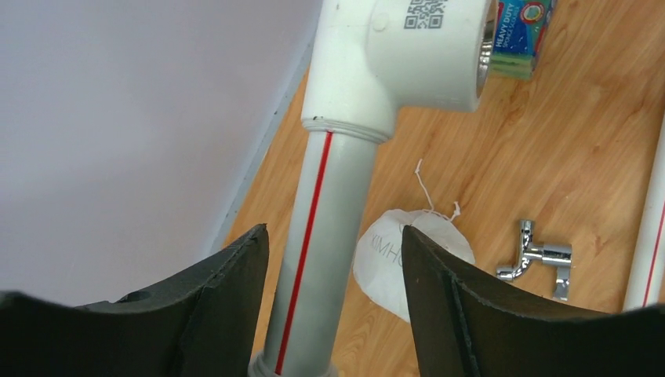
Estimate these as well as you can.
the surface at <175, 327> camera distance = 6.1 centimeters
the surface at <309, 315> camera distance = 11.2 centimeters
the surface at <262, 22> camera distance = 52.3 centimeters
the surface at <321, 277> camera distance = 11.2 centimeters
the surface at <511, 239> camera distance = 43.0 centimeters
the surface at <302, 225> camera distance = 11.2 centimeters
